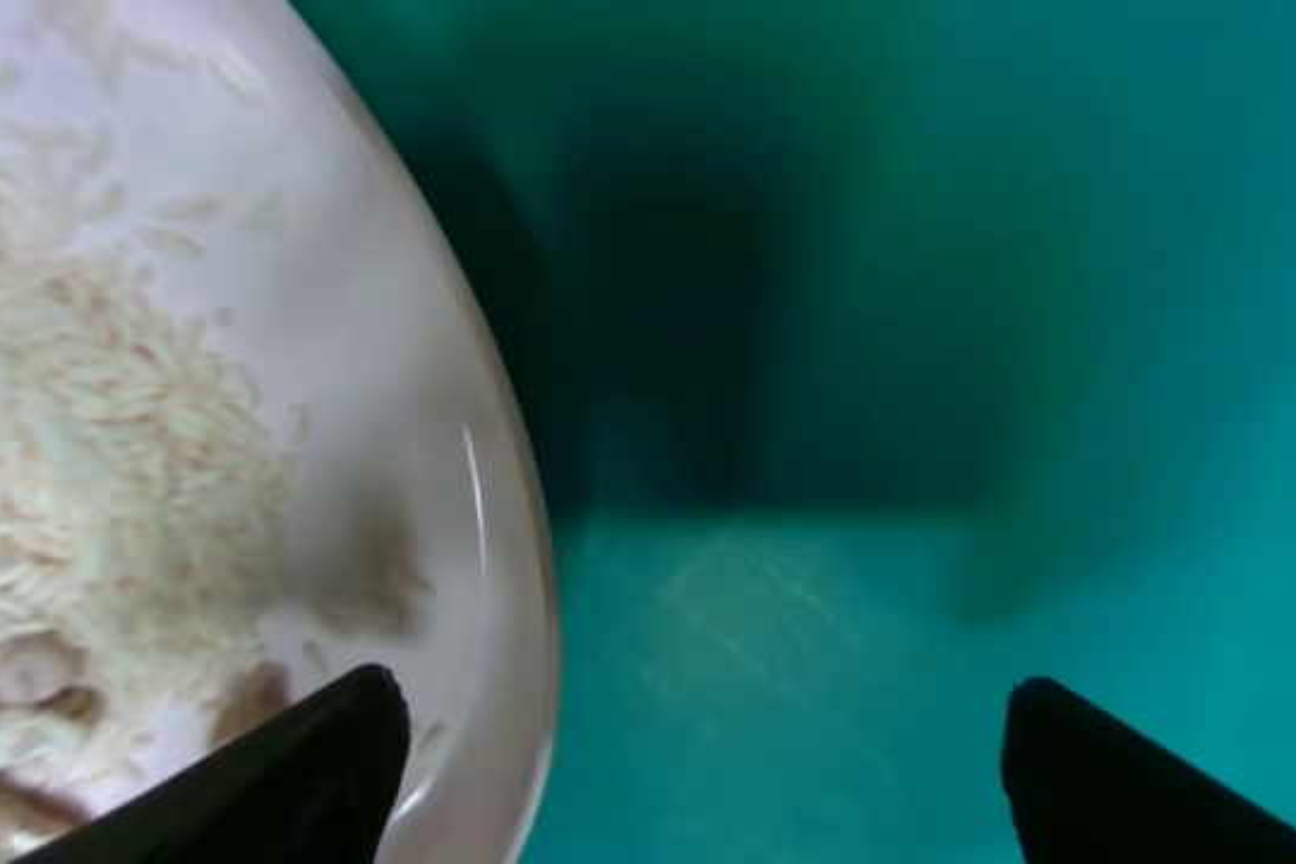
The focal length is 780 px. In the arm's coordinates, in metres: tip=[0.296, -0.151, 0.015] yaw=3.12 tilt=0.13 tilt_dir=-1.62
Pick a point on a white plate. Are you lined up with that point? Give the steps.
White plate: at (325, 274)
Spot straight below the gripper: (701, 611)
Offset right in the image ~ -0.046 m
Offset up in the image ~ 0.050 m
Image right, in the arm's axes = (cos(yaw), sin(yaw)) = (cos(3.12), sin(3.12)) = (-1.000, 0.022)
Image up, in the arm's axes = (-sin(yaw), cos(yaw)) = (-0.022, -1.000)
Move = offset right * image right + offset up * image up = -0.046 * (-1.000, 0.022) + 0.050 * (-0.022, -1.000) = (0.045, -0.051) m
New position = tip + move = (0.296, -0.151) + (0.045, -0.051) = (0.341, -0.202) m
Distance to move = sqrt(0.045**2 + (-0.051)**2) = 0.068 m
Lined up (within 0.02 m)? 0.068 >= 0.02, so no
